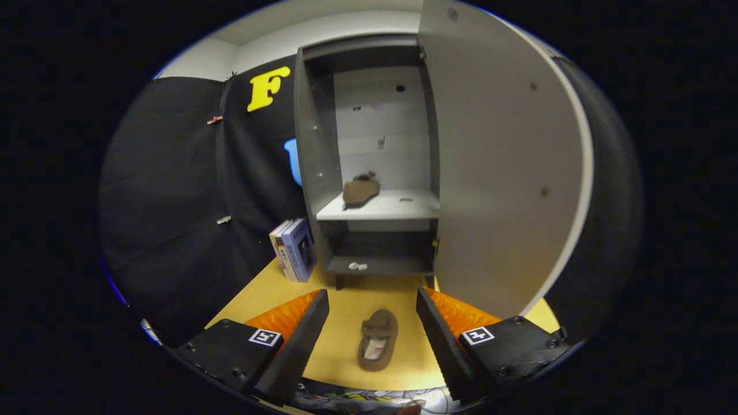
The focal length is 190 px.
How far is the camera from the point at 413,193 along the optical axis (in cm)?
63.4

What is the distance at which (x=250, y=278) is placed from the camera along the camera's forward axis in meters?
0.859

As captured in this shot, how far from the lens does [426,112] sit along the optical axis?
0.586 m

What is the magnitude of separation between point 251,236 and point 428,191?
88.6cm

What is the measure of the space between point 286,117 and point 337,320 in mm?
960

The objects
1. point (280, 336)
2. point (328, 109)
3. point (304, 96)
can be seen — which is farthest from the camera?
point (328, 109)

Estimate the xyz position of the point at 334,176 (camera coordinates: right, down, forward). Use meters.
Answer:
(-0.137, -0.156, 0.649)

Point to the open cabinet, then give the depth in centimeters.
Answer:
[311, 144], 45.9 centimeters

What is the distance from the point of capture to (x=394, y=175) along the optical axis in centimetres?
70.3

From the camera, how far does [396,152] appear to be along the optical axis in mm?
666

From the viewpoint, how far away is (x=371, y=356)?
326 mm

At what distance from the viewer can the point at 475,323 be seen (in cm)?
8.0

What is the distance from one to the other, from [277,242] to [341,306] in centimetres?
32.1

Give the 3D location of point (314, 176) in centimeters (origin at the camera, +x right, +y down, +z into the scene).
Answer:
(-16.1, -12.0, 49.0)

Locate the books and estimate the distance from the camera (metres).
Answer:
(294, 249), 0.578 metres

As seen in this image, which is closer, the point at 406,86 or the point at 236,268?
the point at 406,86

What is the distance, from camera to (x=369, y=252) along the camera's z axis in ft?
2.188

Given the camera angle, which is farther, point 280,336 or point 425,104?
point 425,104

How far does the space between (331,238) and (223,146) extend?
79.8 cm
